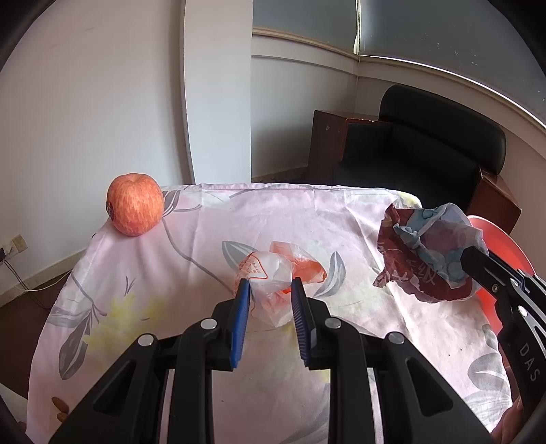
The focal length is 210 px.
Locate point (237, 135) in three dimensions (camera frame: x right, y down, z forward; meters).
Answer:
(-0.144, -0.407, 0.819)

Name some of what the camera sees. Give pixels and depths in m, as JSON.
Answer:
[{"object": "red-orange streaked apple", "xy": [135, 204], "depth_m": 0.209}, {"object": "pale pink floral cloth", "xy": [191, 239], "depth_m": 0.237}]

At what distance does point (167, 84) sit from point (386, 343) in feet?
3.130

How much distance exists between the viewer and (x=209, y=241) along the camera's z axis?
23.6 cm

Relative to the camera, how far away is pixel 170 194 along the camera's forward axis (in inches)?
11.26

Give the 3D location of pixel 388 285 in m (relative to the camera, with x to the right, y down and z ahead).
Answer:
(0.125, 0.058, 0.194)

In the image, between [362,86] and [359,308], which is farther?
[362,86]

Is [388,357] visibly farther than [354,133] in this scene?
No

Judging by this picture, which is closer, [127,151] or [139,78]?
[139,78]

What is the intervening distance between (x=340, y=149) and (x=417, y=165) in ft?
1.571

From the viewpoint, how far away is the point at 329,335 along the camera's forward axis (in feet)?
0.236

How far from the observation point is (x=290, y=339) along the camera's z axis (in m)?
0.154

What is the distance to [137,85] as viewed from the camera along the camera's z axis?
1.797ft

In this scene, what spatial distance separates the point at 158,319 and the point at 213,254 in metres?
0.092

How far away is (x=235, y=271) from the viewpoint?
0.673 ft

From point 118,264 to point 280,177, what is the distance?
4.100 ft

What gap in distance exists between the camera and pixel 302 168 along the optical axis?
4.733ft

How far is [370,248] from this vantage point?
23.5 cm
